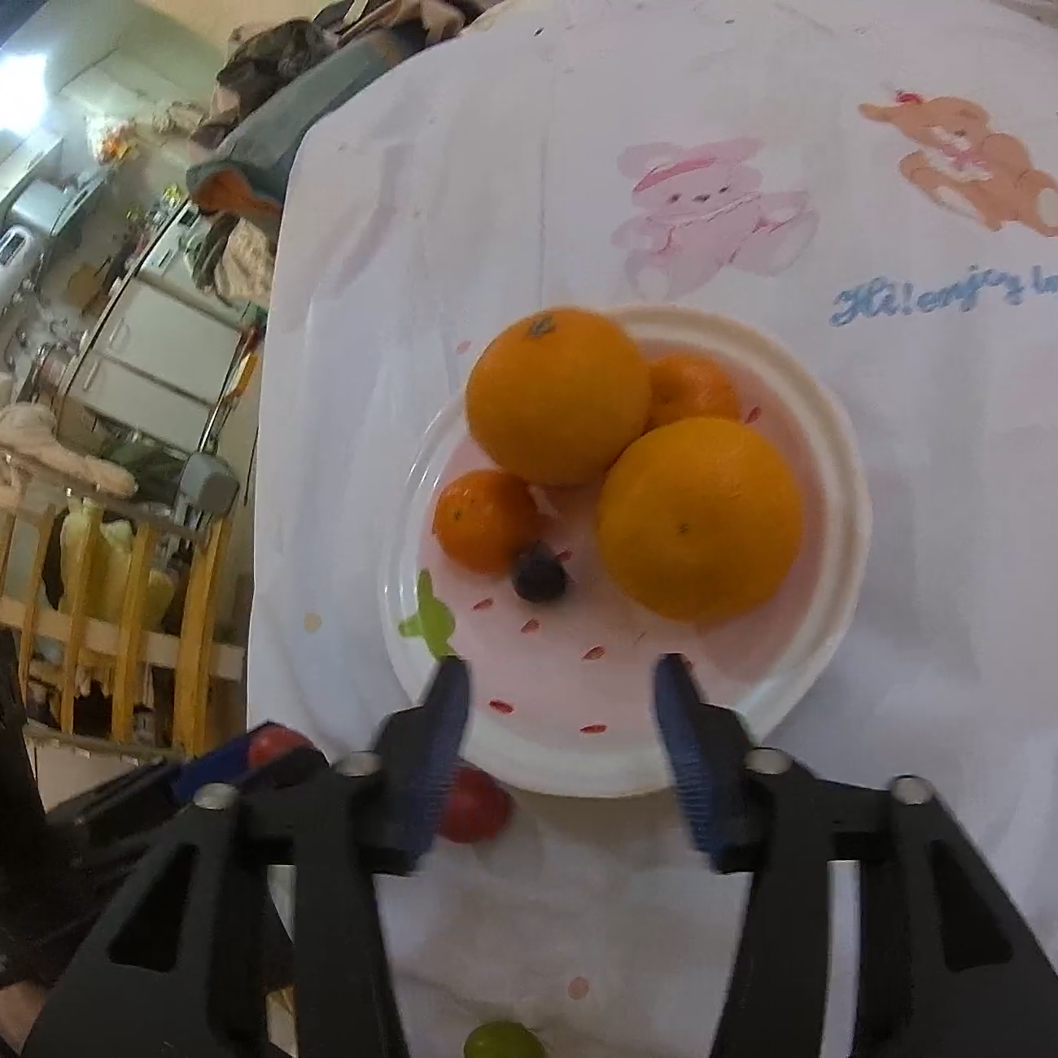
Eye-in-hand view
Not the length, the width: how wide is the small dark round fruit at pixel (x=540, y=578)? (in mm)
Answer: 20
